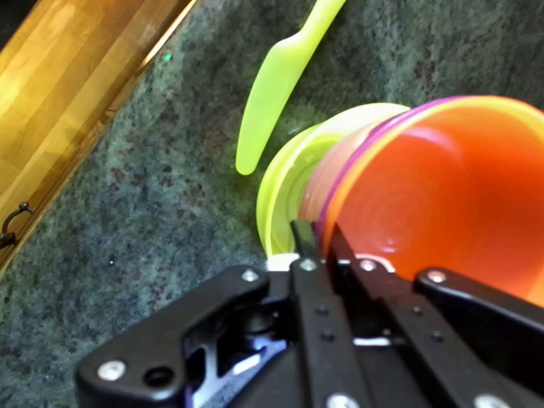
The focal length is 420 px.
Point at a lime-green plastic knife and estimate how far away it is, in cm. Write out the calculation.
Position in the image: (287, 58)
Opposite edges: (259, 68), (293, 87)
Span in pixels = √((293 − 259)² + (87 − 68)²) = 39 px
Actual span ≈ 2.2 cm
Depth = focal length × actual span / span in pixels = 420 × 2.2 / 39 = 23.7 cm
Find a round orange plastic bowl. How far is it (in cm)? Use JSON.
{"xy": [458, 194], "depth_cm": 19.8}
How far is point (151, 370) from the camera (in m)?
0.09
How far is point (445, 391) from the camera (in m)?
0.07
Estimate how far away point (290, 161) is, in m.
0.22
